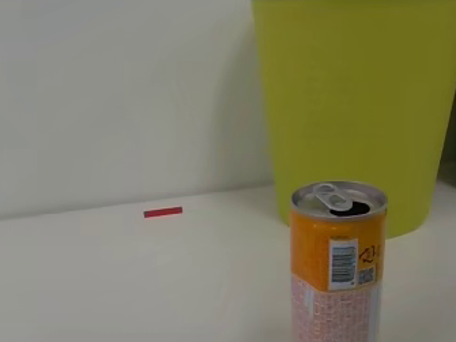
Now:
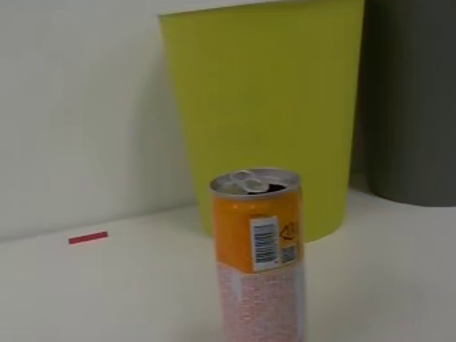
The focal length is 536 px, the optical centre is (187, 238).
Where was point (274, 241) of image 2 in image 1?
[352, 263]
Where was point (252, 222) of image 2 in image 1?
[331, 243]
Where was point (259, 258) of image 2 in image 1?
[335, 278]
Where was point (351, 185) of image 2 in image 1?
[440, 178]
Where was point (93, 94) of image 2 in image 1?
[177, 69]
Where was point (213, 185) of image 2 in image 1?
[294, 198]
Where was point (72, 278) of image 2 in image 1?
[146, 255]
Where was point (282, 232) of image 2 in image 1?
[362, 254]
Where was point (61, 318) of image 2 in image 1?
[134, 297]
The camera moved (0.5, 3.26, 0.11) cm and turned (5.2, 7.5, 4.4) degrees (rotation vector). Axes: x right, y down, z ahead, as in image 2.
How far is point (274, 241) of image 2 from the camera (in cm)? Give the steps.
Same point in image 1: (352, 263)
Lens distortion: small
Corrected for the turn = (352, 263) rotated by (-5.2, -7.5, -4.4) degrees = (282, 301)
Shift in y = 301 − 241 = 60 px
Pixels from centre = 301 − 238 = 63 px
Depth = (focal length × move down − pixels from centre × move ahead) ÷ shift = (536 × 3.26 − 63 × 0.11) ÷ 60 = (1747.36 − 6.93) ÷ 60 = 1740.43 ÷ 60 = 29.0 cm
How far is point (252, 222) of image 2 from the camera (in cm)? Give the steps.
Same point in image 1: (331, 243)
Lens distortion: small
Corrected for the turn = (331, 243) rotated by (-5.2, -7.5, -4.4) degrees = (260, 283)
Shift in y = 283 − 222 = 61 px
Pixels from centre = 283 − 238 = 45 px
Depth = (focal length × move down − pixels from centre × move ahead) ÷ shift = (536 × 3.26 − 45 × 0.11) ÷ 61 = (1747.36 − 4.95) ÷ 61 = 1742.41 ÷ 61 = 28.6 cm
